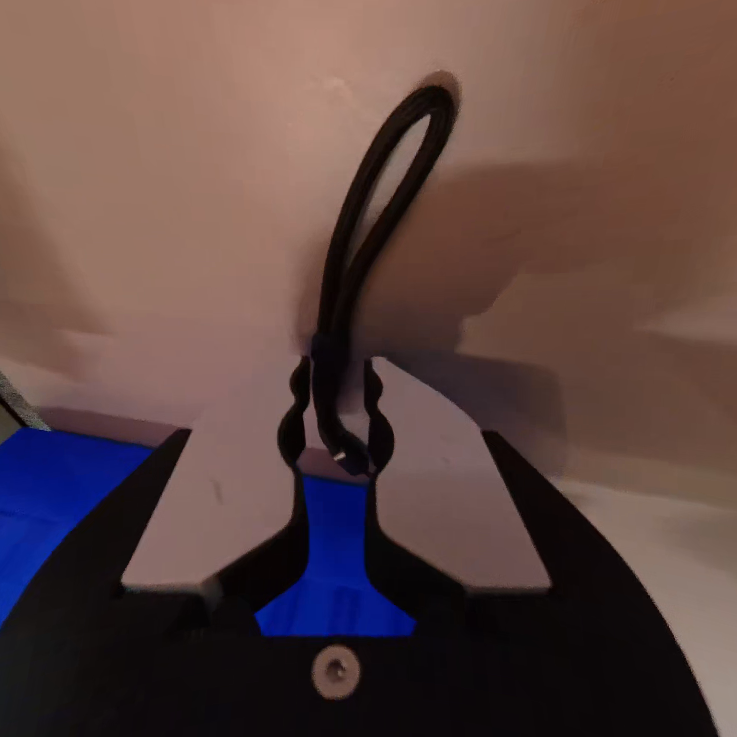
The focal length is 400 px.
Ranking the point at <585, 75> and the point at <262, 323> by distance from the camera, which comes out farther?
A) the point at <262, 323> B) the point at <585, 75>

A) the point at <262, 323>

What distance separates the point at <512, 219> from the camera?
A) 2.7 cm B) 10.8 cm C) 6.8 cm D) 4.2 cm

B) 10.8 cm

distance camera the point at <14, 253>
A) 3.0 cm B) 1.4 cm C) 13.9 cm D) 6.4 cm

C) 13.9 cm

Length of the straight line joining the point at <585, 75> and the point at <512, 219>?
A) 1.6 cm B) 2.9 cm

B) 2.9 cm

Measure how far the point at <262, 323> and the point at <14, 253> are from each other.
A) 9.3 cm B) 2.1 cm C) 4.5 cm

A) 9.3 cm

